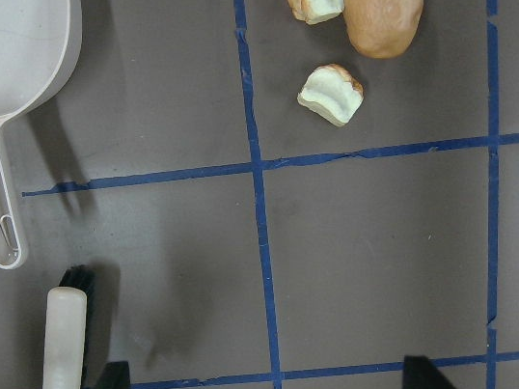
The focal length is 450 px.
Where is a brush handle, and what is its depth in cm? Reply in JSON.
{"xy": [66, 316], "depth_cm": 43.9}
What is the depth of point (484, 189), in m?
0.455
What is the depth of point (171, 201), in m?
0.470
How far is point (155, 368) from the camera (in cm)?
50.9
